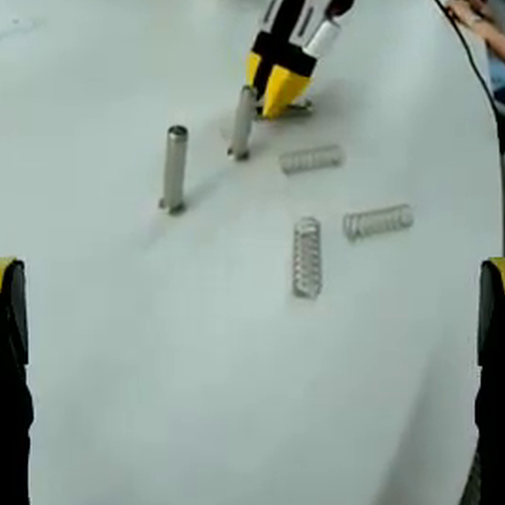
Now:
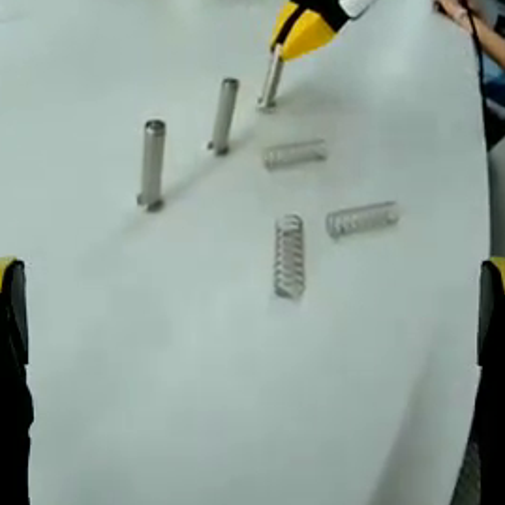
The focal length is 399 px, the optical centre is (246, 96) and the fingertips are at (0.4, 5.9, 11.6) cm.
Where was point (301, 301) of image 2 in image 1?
[317, 301]
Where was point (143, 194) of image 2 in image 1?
[165, 198]
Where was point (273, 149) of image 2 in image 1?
[290, 154]
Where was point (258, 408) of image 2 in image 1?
[273, 405]
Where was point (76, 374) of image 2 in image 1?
[86, 375]
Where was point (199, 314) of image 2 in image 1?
[218, 314]
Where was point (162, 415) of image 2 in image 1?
[177, 413]
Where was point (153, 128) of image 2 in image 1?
[175, 133]
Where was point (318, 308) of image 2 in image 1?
[333, 309]
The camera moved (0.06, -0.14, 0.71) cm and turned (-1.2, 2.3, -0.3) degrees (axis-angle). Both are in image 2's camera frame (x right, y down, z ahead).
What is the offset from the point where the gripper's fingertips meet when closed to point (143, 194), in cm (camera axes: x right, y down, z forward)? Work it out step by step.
Same point in image 1: (165, 198)
Lens distortion: small
Corrected for the turn = (165, 198) rotated by (1.2, -2.3, 0.3) degrees = (148, 190)
Shift in x = 148 - 143 = 5 px, too small to triangulate
Depth by eye ≈ 22.4 cm
Right of the camera ≈ -6.0 cm
Down from the camera ≈ 5.7 cm
Offset = (right, down, depth) - fingertips = (-6.0, 5.7, 22.4) - (0.4, 5.9, 11.6) = (-6.4, -0.2, 10.8) cm
Between the fingers? no
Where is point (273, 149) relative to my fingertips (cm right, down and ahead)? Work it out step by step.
Same point in image 1: (290, 154)
Lens distortion: small
Corrected for the turn = (290, 154) rotated by (1.2, -2.3, 0.3) degrees = (273, 145)
Shift in y = 145 - 149 = -4 px, too small to triangulate
Depth by eye ≈ 29.7 cm
Right of the camera = (x - centre x) * depth / focal length = (273 - 246) * 29.7 / 399 = 2.0 cm
Down from the camera = (y - centre y) * depth / focal length = (149 - 96) * 29.7 / 399 = 3.9 cm
Offset = (right, down, depth) - fingertips = (2.0, 3.9, 29.7) - (0.4, 5.9, 11.6) = (1.6, -2.0, 18.1) cm
Between the fingers? no
